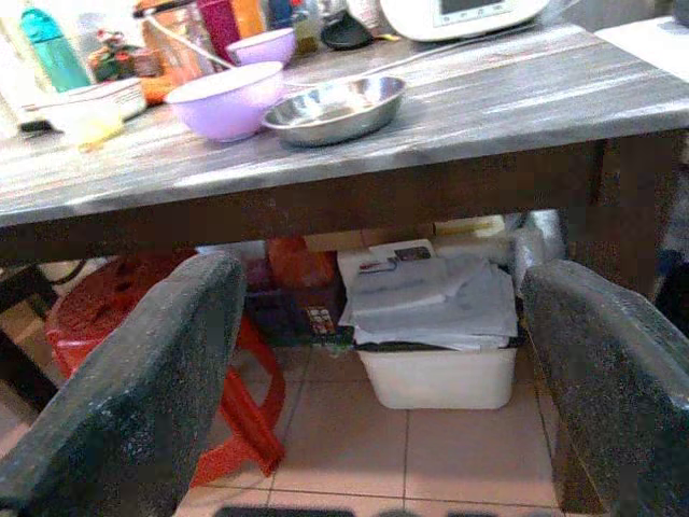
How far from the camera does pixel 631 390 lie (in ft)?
0.214

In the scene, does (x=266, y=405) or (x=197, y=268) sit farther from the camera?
(x=266, y=405)

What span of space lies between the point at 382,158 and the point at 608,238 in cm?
24.0

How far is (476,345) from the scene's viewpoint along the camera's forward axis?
81.0cm

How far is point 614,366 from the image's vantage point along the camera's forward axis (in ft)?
0.226

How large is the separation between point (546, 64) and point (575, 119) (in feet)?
0.610

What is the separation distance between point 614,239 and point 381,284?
558mm

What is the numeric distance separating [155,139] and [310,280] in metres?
0.596

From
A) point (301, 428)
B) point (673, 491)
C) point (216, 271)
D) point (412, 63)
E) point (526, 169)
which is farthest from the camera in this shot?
point (301, 428)

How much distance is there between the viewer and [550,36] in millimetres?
598

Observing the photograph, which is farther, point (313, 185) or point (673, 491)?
point (313, 185)

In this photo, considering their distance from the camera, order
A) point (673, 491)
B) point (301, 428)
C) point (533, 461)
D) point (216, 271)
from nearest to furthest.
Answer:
1. point (673, 491)
2. point (216, 271)
3. point (533, 461)
4. point (301, 428)

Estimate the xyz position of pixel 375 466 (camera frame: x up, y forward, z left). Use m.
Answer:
(-0.448, 0.904, -0.067)

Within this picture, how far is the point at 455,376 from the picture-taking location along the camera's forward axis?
881 millimetres

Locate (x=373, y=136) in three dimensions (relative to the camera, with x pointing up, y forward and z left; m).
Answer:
(0.110, 0.420, -0.029)

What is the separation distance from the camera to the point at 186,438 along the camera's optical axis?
0.072m

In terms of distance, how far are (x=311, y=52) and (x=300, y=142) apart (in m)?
0.614

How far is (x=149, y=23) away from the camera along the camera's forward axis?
2.297 feet

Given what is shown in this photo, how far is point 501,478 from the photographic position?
0.830 metres

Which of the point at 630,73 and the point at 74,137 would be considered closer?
the point at 630,73

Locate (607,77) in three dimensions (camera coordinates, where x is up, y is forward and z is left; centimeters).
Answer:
(16.2, 40.9, -24.8)

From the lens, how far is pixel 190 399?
72mm

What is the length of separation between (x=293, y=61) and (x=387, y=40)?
7.87 inches
